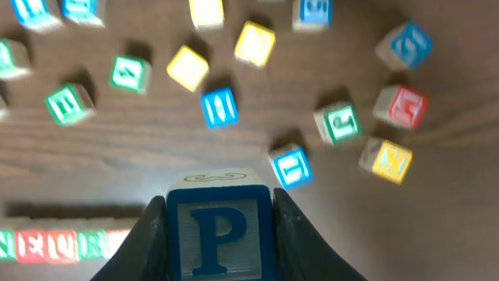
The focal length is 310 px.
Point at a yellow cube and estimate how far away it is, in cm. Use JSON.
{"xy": [187, 68], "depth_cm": 29.7}
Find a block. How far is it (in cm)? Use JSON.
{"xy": [219, 203], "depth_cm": 8.4}
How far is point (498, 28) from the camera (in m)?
0.32
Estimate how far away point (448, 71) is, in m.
0.32
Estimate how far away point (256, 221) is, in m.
0.08
